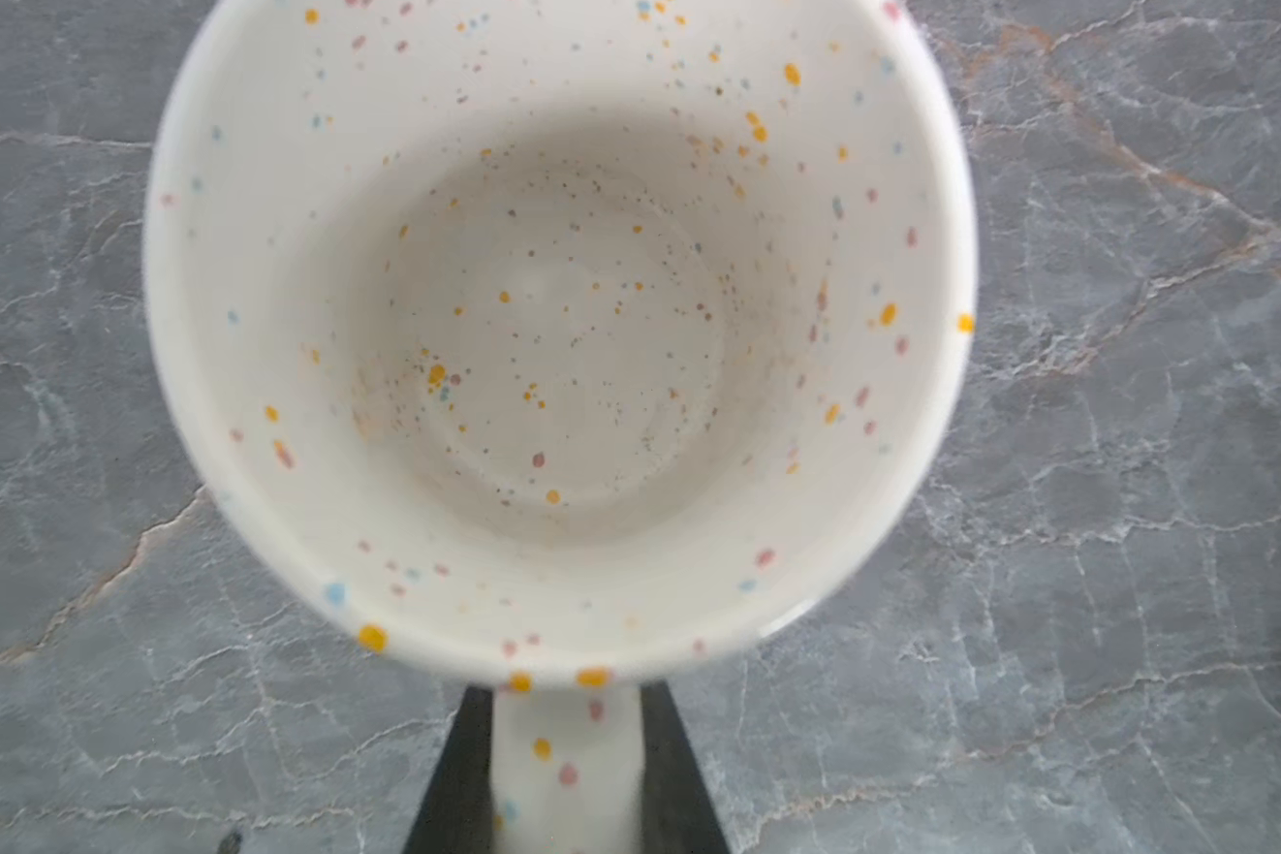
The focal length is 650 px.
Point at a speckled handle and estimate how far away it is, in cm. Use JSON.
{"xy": [576, 829], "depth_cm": 6.8}
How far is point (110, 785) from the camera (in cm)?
14.7
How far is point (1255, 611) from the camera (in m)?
0.151
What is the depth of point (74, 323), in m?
0.161
